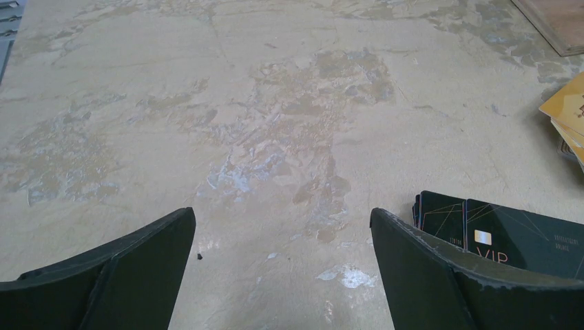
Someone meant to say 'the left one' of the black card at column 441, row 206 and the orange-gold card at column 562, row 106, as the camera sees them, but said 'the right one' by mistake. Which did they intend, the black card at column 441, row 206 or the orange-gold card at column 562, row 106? the black card
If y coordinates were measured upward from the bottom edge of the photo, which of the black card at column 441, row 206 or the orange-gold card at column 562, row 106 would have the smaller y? the black card
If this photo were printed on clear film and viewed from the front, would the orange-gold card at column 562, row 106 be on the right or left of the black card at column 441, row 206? right
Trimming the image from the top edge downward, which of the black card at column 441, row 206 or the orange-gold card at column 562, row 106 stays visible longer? the black card
